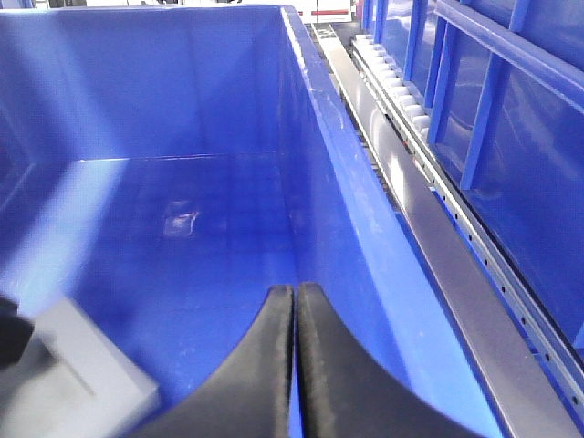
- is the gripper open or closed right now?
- the gripper looks closed, or very nearly so, with its dark fingers together.
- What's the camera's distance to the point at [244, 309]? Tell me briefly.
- 34.9 cm, roughly.
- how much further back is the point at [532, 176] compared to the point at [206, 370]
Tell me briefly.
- The point at [532, 176] is farther by 5.3 cm.
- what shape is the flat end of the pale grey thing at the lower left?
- roughly rectangular
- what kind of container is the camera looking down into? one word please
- bin
